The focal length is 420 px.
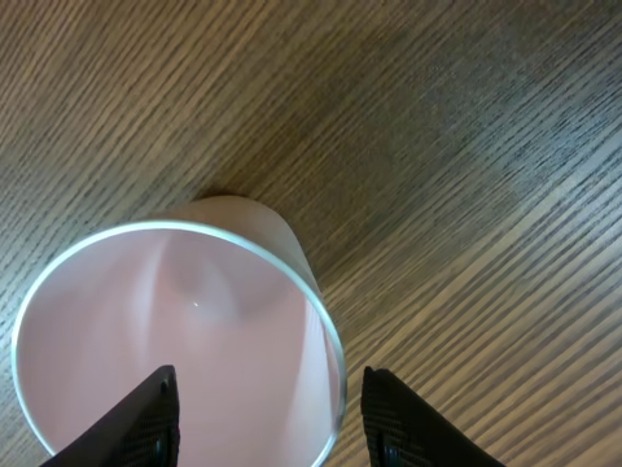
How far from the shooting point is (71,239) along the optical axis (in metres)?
0.169

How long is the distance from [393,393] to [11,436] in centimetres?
21.1

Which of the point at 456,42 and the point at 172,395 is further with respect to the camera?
the point at 456,42

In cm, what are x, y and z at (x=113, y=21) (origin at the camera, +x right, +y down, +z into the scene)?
(-7.2, -7.7, 14.7)

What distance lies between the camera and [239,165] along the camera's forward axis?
0.529 feet

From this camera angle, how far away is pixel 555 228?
0.172m

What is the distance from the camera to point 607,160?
16.5cm

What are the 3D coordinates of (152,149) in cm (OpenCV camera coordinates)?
(-6.2, -3.3, 15.9)

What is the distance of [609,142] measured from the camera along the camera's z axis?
16.3 cm

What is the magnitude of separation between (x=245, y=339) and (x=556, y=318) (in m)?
0.130

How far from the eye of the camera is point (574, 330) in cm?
18.4

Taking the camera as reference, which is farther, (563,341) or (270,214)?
(563,341)

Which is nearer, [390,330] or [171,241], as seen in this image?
[171,241]

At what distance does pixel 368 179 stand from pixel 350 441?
12.3 cm

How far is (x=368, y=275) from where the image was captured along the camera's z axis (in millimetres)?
175

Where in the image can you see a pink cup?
[130,323]

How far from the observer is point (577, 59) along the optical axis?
0.155 metres

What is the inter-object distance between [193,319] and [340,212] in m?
0.072
